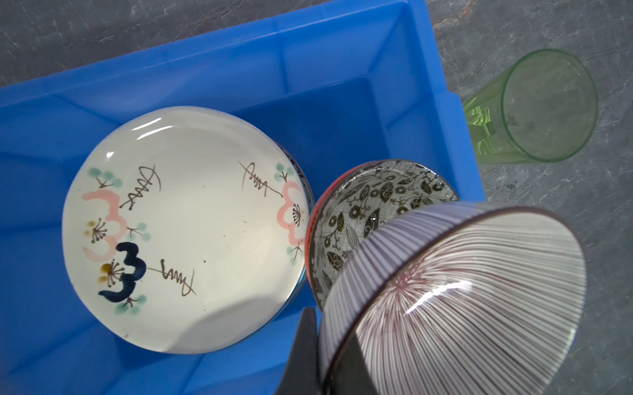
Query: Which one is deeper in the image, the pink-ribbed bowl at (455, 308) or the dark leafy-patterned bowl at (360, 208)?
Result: The dark leafy-patterned bowl
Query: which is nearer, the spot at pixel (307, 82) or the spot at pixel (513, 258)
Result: The spot at pixel (513, 258)
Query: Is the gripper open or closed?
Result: The gripper looks closed on the rim of the striped bowl.
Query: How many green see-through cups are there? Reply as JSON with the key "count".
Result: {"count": 1}
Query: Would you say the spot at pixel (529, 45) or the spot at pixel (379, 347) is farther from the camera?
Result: The spot at pixel (529, 45)
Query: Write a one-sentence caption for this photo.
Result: A gripper holds a striped bowl beside a flower-painted plate in a blue plastic bin.
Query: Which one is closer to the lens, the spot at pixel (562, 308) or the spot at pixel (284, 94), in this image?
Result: The spot at pixel (562, 308)
